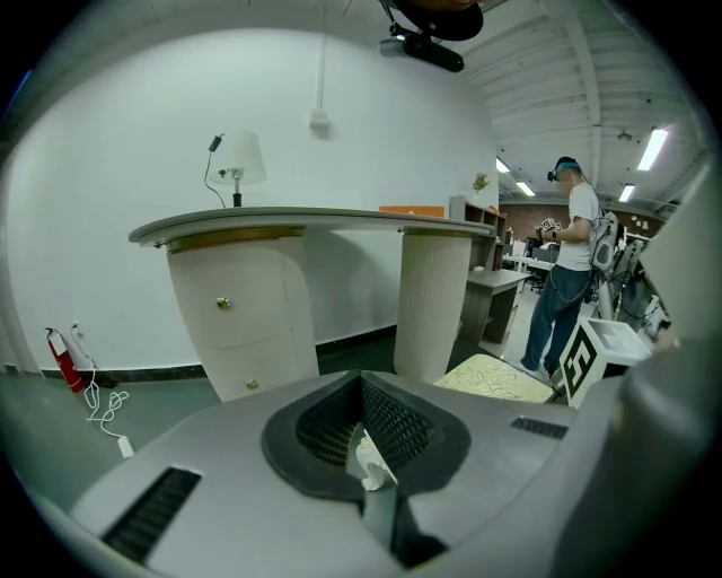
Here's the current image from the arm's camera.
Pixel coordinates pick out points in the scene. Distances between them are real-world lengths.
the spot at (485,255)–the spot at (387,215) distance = 162 centimetres
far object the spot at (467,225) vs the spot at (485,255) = The spot at (485,255)
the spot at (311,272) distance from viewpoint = 86 centimetres
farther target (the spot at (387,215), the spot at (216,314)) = The spot at (387,215)
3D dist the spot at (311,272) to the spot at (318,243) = 15 centimetres
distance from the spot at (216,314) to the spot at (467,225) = 71 centimetres
